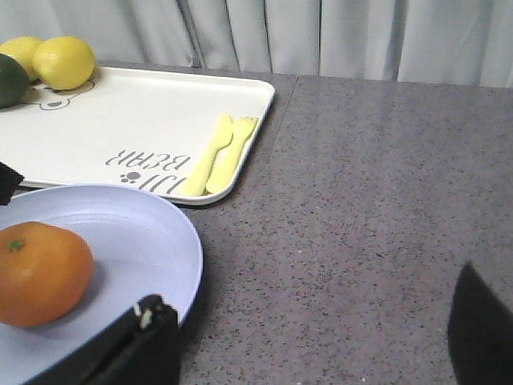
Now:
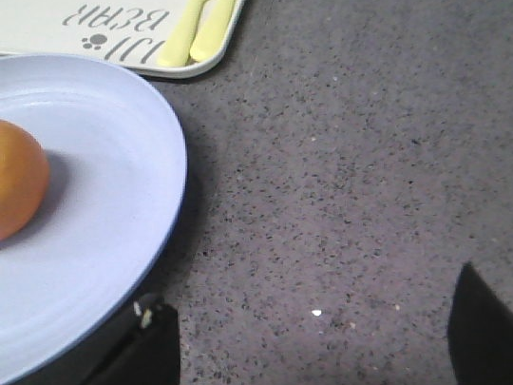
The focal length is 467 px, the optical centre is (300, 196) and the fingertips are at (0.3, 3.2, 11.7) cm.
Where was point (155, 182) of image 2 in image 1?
[175, 281]
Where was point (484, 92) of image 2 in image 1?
[432, 220]
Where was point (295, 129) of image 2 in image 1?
[286, 244]
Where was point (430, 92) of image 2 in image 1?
[390, 219]
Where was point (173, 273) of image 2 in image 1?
[184, 351]
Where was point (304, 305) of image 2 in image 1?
[289, 378]
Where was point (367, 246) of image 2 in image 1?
[340, 333]
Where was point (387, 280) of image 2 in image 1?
[355, 359]
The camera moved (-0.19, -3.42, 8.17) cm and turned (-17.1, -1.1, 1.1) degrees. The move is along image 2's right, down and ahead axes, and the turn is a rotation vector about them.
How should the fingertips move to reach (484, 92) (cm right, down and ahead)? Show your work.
Same point in image 1: (432, 220)
Lens distortion: small
With the camera's turn undone = (432, 220) rotated by (17.1, 1.1, -1.1) degrees = (445, 75)
Disparity in x = 445 - 484 = -39 px
Pixels from centre = 445 - 300 = 145 px
Depth = (focal length * move right - pixels from centre * move ahead) / disparity = (467 * (-0.19) - 145 * 8.17) / (-39) = (-88.73 - 1184.65) / (-39) = -1273.38 / (-39) = 32.7 cm
Right of the camera: about 12.7 cm
Down from the camera: about -7.2 cm
From the fingertips = (right, down, depth) - fingertips = (12.7, -7.2, 32.7) - (0.3, 3.2, 11.7) = (12.4, -10.4, 21.0) cm
If I closed now, would that point be between the fingertips? no
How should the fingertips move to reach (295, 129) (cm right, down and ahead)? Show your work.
Same point in image 1: (286, 244)
Lens distortion: small
With the camera's turn undone = (286, 244) rotated by (17.1, 1.1, -1.1) degrees = (294, 103)
Disparity in y = 103 - 129 = -26 px
Pixels from centre = 103 - 196 = -93 px
Depth = (focal length * move down - pixels from centre * move ahead) / disparity = (467 * (-3.42) - (-93) * 8.17) / (-26) = (-1597.14 - (-759.81)) / (-26) = -837.33 / (-26) = 32.2 cm
Right of the camera = (x - centre x) * depth / focal length = (295 - 300) * 32.2 / 467 = -0.3 cm
Down from the camera = (y - centre y) * depth / focal length = (129 - 196) * 32.2 / 467 = -4.6 cm
From the fingertips = (right, down, depth) - fingertips = (-0.3, -4.6, 32.2) - (0.3, 3.2, 11.7) = (-0.6, -7.8, 20.5) cm
If I closed now, would that point be between the fingertips? no
